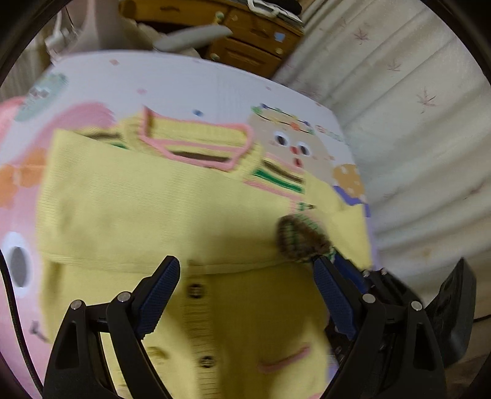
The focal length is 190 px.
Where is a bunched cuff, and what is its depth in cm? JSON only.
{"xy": [299, 242], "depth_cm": 18.1}
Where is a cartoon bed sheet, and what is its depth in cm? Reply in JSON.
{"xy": [190, 86], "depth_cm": 23.4}
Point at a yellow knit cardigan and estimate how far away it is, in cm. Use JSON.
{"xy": [147, 212], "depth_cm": 14.4}
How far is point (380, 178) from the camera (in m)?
0.39
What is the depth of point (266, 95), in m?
0.30
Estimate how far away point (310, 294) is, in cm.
20.1
